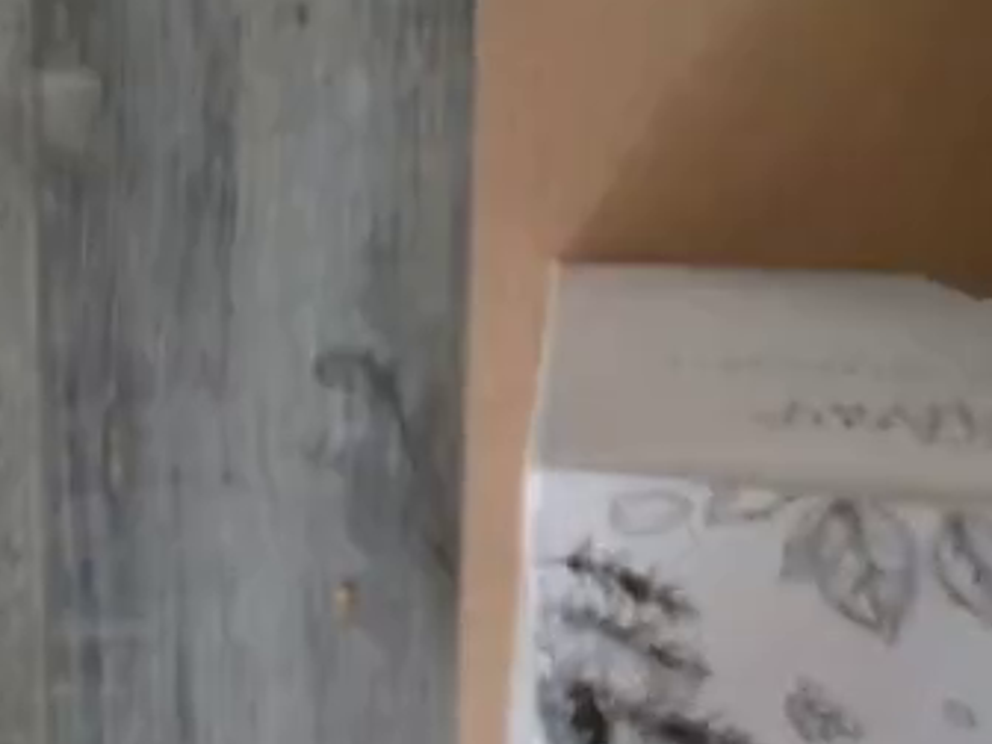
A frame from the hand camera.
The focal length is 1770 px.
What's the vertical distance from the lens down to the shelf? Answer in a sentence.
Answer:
The lens's height over the shelf is 306 millimeters.
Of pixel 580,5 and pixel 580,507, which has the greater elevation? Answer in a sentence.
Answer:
The one that's higher is pixel 580,507.
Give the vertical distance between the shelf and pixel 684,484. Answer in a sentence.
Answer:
Measured up from the shelf, pixel 684,484 is at 186 millimeters.
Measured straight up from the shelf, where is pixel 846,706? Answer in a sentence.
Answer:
Measured up from the shelf, pixel 846,706 is at 188 millimeters.
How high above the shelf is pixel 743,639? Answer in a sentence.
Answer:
Pixel 743,639 is 188 millimeters above the shelf.
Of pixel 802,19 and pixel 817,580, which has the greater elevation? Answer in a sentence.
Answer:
Of pixel 802,19 and pixel 817,580, pixel 817,580 is higher.
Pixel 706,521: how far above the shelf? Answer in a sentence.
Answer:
Measured up from the shelf, pixel 706,521 is at 187 millimeters.
